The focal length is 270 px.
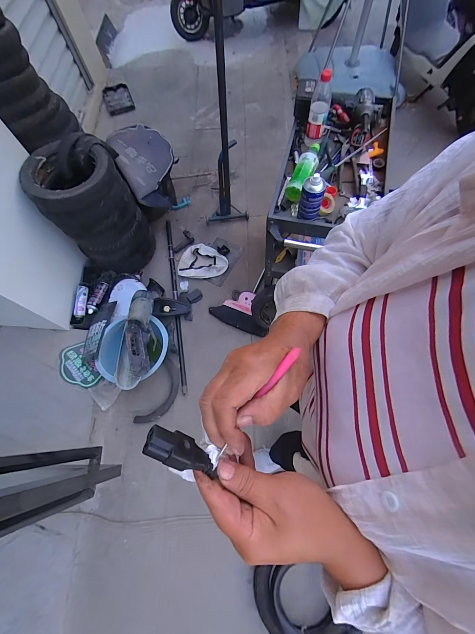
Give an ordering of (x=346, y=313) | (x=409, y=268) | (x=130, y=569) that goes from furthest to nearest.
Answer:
(x=130, y=569)
(x=346, y=313)
(x=409, y=268)

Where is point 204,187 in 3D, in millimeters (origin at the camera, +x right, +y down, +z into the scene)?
(-236, -929, 1960)

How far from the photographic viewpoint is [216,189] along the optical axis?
1944 millimetres

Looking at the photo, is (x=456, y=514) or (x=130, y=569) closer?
(x=456, y=514)

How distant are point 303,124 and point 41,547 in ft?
6.74

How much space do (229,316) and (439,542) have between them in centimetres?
137.2

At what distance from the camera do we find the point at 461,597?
0.16 metres

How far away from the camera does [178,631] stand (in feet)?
3.59

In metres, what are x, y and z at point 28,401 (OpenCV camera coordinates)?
(-1.014, 0.409, 1.329)

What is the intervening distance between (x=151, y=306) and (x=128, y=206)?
0.52m

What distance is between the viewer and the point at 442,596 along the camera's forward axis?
17.2 centimetres

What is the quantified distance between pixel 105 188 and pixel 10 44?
1.848 feet

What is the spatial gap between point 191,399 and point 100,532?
0.66 meters

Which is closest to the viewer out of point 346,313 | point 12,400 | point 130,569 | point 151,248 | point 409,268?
point 409,268

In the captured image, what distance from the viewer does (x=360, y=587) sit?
8.49 inches

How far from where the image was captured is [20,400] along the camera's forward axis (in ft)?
4.29

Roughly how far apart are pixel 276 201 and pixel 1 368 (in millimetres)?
1478

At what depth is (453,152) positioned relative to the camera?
0.825 ft

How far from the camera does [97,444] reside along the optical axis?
51.06 inches

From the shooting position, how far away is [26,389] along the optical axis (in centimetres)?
134.5

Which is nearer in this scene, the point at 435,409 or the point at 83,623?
the point at 435,409

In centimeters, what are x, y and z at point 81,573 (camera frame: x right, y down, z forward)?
(-65.1, 106.7, 114.2)

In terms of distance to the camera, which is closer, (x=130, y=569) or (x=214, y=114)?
(x=130, y=569)
